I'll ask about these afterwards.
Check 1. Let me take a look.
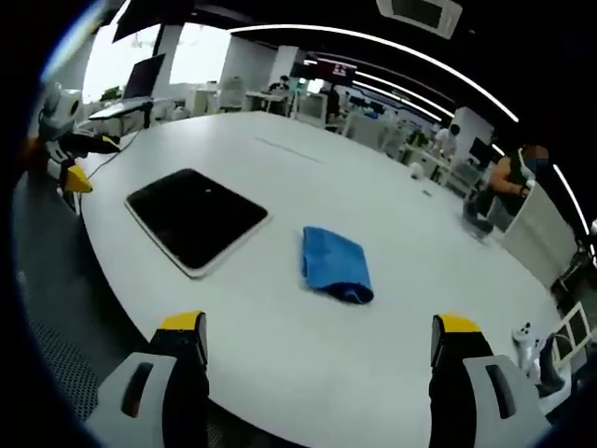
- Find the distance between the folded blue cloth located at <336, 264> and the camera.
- 0.24 m.
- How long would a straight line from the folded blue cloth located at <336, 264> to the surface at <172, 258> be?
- 0.20 m.
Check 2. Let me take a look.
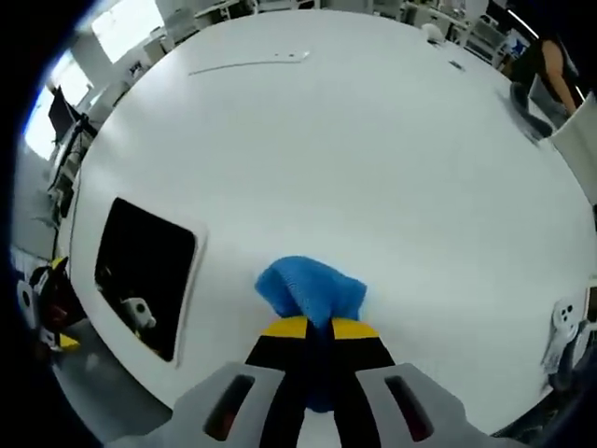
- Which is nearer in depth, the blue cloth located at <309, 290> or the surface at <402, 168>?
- The blue cloth located at <309, 290>.
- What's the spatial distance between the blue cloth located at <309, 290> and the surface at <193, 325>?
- 0.14 m.
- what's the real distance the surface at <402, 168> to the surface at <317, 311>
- 0.17 m.
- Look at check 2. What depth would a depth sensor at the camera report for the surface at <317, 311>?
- 0.10 m.
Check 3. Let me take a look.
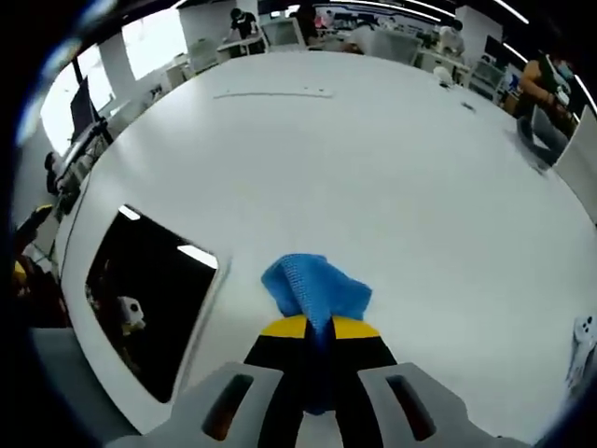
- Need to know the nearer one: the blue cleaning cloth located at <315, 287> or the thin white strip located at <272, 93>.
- The blue cleaning cloth.
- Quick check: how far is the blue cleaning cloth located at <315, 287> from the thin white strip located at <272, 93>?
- 0.39 m.
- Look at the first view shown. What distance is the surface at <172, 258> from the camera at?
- 0.19 m.
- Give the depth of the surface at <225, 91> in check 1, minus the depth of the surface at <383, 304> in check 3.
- 2.76 m.
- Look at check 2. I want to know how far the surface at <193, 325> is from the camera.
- 0.15 m.
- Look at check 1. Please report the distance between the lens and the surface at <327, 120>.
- 2.16 m.
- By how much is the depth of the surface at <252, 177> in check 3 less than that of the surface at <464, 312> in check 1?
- 0.05 m.
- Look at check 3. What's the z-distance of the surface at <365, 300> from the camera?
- 0.12 m.
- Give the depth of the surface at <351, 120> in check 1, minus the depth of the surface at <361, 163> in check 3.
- 1.65 m.
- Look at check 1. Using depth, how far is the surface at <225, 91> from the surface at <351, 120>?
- 2.77 m.
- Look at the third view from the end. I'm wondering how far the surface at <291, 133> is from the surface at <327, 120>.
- 1.66 m.
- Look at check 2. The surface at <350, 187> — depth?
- 0.19 m.
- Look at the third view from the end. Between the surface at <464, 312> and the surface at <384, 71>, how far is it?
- 6.36 m.
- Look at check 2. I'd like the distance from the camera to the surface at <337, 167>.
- 0.19 m.
